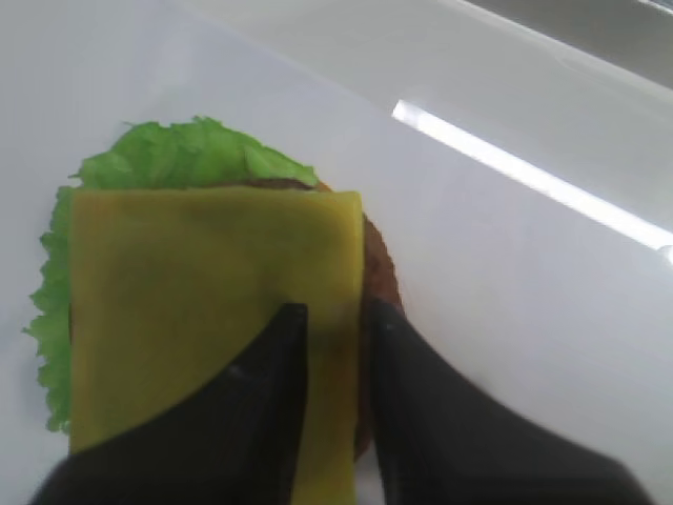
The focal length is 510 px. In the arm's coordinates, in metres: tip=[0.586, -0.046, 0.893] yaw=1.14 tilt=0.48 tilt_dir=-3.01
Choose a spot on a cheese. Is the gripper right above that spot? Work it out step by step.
Cheese: pixel (181, 274)
Where the gripper would land: (345, 371)
Gap right in the image ≈ -0.045 m
Gap up in the image ≈ 0.023 m
Image right, in the arm's axes = (cos(yaw), sin(yaw)) = (cos(1.14), sin(1.14)) = (0.418, 0.909)
Image up, in the arm's axes = (-sin(yaw), cos(yaw)) = (-0.909, 0.418)
Move = gap right · image right + gap up · image up = -0.045 · (0.418, 0.909) + 0.023 · (-0.909, 0.418) = (-0.040, -0.031) m
New position = tip + move = (0.586, -0.046) + (-0.040, -0.031) = (0.546, -0.077) m
Length of the move = √((-0.040)² + (-0.031)²) = 0.051 m
Lined up (within 0.02 m)? 0.051 ≥ 0.02, so no
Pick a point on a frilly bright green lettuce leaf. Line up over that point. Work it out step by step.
Frilly bright green lettuce leaf: pixel (200, 153)
Where the gripper would land: (345, 371)
Gap right in the image ≈ -0.052 m
Gap up in the image ≈ 0.060 m
Image right, in the arm's axes = (cos(yaw), sin(yaw)) = (cos(1.14), sin(1.14)) = (0.418, 0.909)
Image up, in the arm's axes = (-sin(yaw), cos(yaw)) = (-0.909, 0.418)
Move = gap right · image right + gap up · image up = -0.052 · (0.418, 0.909) + 0.060 · (-0.909, 0.418) = (-0.076, -0.022) m
New position = tip + move = (0.586, -0.046) + (-0.076, -0.022) = (0.510, -0.068) m
Length of the move = √((-0.076)² + (-0.022)²) = 0.079 m
Lined up before the move (within 0.02 m)? 0.079 ≥ 0.02, so no
